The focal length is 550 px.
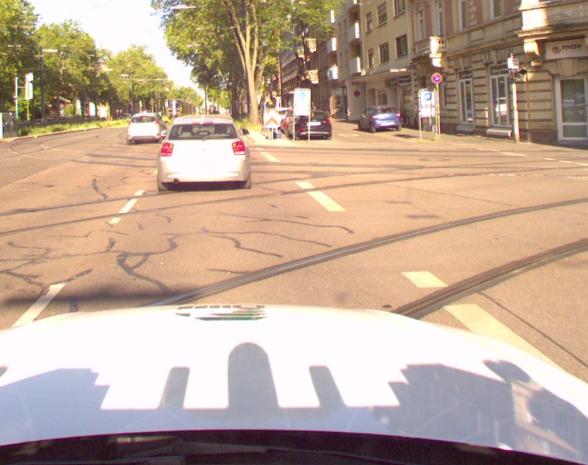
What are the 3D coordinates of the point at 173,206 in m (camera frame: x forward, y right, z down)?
(8.51, -1.91, -0.39)

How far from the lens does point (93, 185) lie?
1083 cm

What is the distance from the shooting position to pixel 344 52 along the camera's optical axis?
4925cm

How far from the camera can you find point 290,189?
32.8 ft

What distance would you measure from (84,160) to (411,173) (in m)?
10.1

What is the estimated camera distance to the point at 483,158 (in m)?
15.3

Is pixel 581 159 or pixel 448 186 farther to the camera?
pixel 581 159

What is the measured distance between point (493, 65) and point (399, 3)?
12896 mm

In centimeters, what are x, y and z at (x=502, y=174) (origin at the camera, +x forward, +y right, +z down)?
(1204, 420, -126)

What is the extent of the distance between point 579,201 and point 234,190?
5368 mm

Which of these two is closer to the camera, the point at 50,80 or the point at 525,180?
the point at 525,180

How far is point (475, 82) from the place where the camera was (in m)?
24.7

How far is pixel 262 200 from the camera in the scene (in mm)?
9001

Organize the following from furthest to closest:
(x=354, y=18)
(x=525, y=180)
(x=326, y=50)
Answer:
(x=326, y=50) > (x=354, y=18) > (x=525, y=180)

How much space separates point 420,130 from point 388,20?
10383 mm

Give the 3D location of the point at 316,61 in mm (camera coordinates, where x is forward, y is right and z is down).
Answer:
(64680, 2663, -20242)

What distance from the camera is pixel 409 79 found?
107ft

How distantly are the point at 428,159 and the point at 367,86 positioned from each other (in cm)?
2967

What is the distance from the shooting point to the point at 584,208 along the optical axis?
8.23 m

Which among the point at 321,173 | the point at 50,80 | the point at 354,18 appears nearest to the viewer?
the point at 321,173

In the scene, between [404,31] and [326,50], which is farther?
[326,50]

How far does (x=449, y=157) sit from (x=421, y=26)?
18.6 meters

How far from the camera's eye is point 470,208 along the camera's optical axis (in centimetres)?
821
